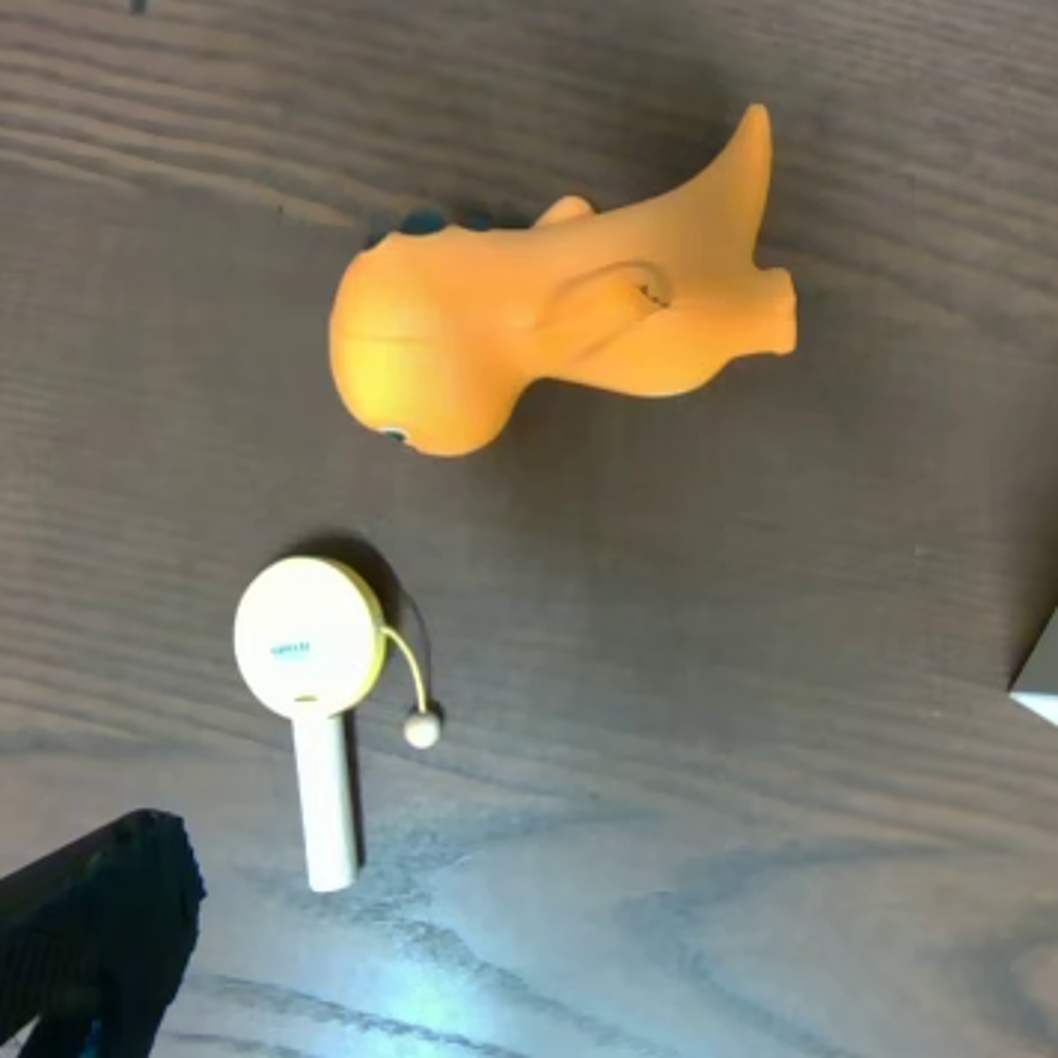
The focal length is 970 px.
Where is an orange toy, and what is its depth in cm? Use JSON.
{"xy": [619, 298], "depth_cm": 25.9}
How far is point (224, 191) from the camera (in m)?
0.332
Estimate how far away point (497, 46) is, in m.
0.347
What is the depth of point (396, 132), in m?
0.340
